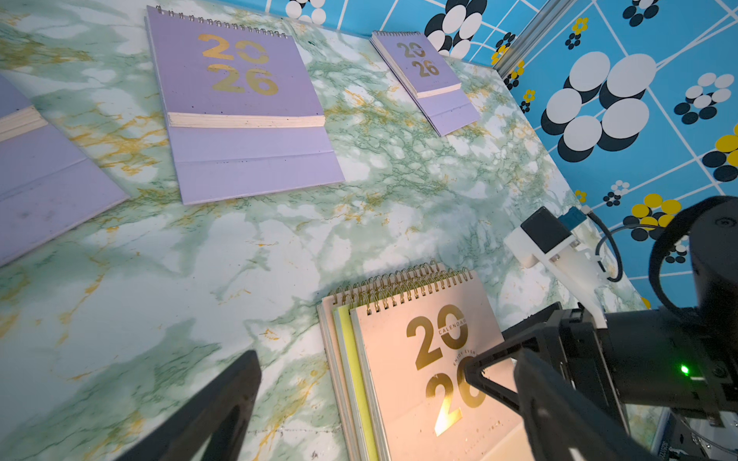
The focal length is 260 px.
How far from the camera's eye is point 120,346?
0.601 ft

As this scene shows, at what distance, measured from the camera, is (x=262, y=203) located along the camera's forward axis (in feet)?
0.84

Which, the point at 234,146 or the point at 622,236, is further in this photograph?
the point at 622,236

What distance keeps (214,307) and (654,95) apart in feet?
2.69

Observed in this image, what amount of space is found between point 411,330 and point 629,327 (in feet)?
0.51

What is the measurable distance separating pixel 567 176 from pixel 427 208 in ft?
1.76

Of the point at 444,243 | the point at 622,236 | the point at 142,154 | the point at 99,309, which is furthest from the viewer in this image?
the point at 622,236

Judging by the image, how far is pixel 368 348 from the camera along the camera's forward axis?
20.9 centimetres

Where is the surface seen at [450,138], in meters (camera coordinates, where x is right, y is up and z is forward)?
(0.142, 0.151, 0.439)

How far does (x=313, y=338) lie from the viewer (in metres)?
0.23

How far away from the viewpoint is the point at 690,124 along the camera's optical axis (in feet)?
1.50

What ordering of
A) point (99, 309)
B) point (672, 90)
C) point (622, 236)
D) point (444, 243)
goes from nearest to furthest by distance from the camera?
point (99, 309)
point (444, 243)
point (672, 90)
point (622, 236)

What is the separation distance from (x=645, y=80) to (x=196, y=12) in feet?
2.63

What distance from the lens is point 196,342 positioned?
0.653ft

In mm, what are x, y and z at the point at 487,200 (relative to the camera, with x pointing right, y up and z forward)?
(196, 46, 416)

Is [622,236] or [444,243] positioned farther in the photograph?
[622,236]

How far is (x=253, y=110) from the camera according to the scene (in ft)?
0.90

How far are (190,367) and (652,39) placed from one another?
87.4cm

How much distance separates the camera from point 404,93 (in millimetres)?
431

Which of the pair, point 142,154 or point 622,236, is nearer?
point 142,154

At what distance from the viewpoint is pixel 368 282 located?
0.866ft

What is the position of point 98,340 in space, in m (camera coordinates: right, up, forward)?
(-0.171, -0.065, 0.180)

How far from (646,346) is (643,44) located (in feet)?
2.17
